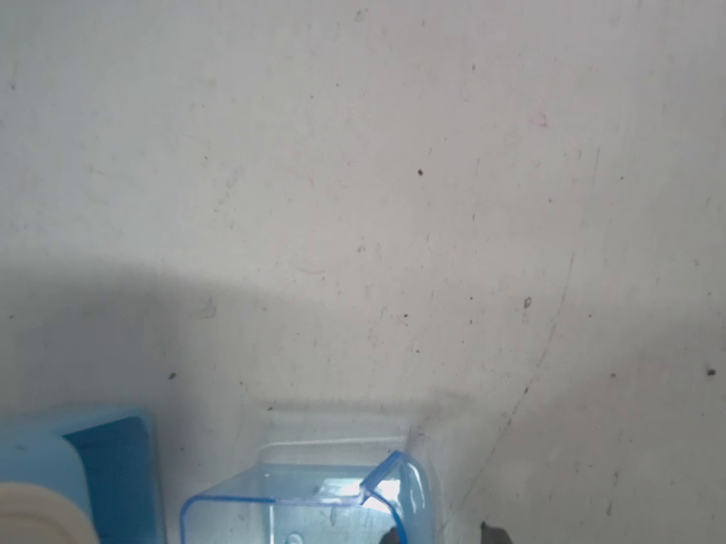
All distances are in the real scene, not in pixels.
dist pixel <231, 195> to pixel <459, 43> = 8 cm
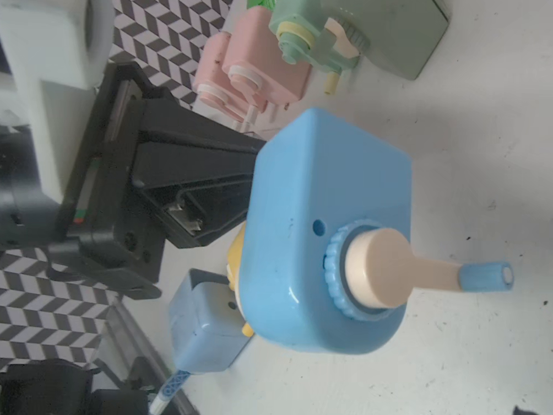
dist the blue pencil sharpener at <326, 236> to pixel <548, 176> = 14 cm
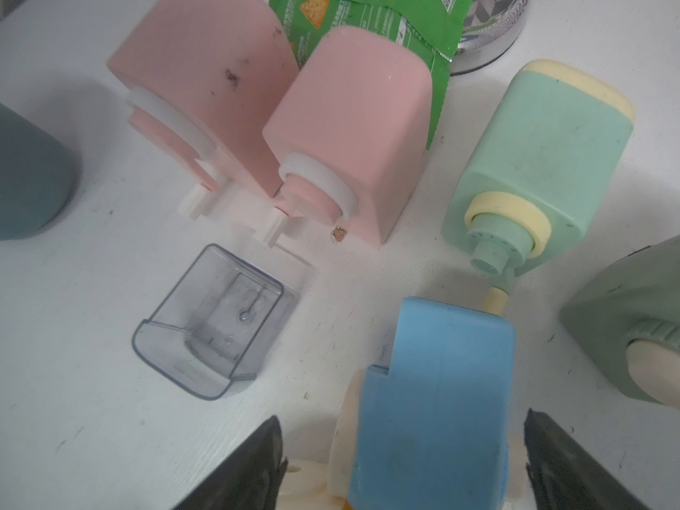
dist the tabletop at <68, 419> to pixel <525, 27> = 40 cm
